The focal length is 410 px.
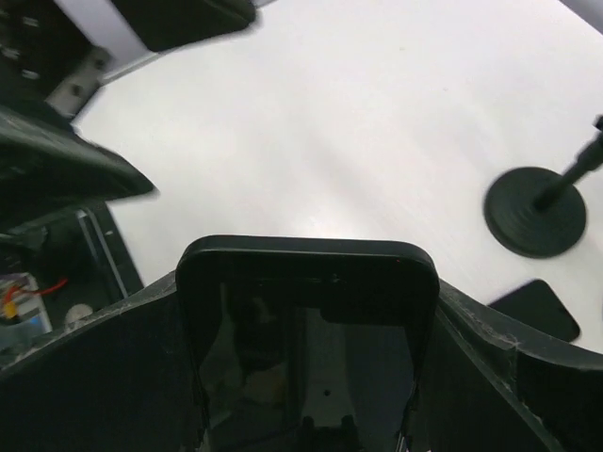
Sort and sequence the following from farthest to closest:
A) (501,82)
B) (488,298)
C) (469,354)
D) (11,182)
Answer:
1. (501,82)
2. (488,298)
3. (11,182)
4. (469,354)

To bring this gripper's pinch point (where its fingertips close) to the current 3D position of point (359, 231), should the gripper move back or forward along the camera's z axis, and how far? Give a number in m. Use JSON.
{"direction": "forward", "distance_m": 0.327}

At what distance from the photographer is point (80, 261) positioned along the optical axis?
48.8 cm

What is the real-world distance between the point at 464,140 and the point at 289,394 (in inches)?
18.44

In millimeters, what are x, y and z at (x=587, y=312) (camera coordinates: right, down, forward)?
(303, 91, 417)

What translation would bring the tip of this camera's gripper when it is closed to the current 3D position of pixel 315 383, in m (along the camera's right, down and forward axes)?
(0.002, 0.028, -0.032)

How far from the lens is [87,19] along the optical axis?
22.49 inches

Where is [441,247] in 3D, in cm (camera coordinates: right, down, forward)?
(16.0, 2.4, 45.9)

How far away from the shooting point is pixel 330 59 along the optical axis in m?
0.58

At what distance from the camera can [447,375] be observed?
0.10 m

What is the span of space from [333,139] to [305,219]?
11.7cm

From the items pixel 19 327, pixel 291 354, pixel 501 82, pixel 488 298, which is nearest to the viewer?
pixel 291 354

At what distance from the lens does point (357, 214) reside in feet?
1.59

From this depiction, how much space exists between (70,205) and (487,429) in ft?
0.47

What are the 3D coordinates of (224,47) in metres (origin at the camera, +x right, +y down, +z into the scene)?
(-0.114, -0.266, 0.604)

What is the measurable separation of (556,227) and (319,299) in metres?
0.44

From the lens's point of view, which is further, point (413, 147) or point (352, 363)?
point (413, 147)

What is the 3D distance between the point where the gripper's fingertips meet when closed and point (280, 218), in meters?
0.34

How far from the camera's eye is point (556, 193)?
0.41m

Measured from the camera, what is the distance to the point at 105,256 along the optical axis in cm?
49.4

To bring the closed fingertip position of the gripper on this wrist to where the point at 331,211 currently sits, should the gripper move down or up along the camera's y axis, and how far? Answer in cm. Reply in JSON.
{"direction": "up", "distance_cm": 3.5}

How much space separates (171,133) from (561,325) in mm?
519

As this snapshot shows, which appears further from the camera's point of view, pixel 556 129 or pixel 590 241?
pixel 556 129

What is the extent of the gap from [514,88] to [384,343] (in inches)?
21.23

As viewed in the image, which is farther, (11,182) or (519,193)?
(519,193)

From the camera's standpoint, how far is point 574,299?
0.42m

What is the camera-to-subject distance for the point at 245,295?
107 millimetres
